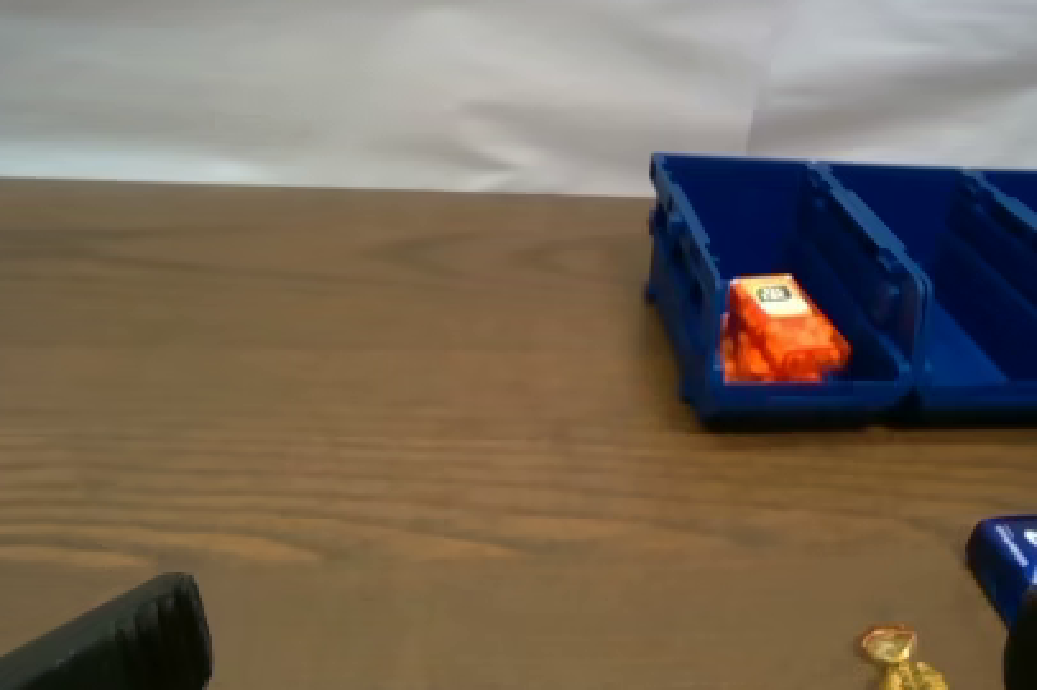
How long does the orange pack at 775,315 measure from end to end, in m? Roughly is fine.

~0.07 metres.

